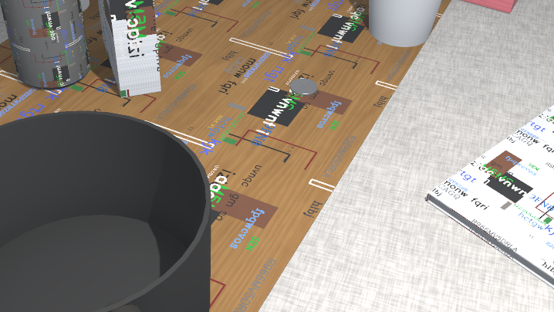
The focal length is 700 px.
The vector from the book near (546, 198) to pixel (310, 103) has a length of 8.6 inches.
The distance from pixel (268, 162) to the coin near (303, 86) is 4.4 inches.
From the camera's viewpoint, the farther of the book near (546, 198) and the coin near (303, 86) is the coin.
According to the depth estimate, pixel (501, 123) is 24.7 inches from the camera.
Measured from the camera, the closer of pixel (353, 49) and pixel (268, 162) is pixel (268, 162).
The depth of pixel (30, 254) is 19.0 inches.
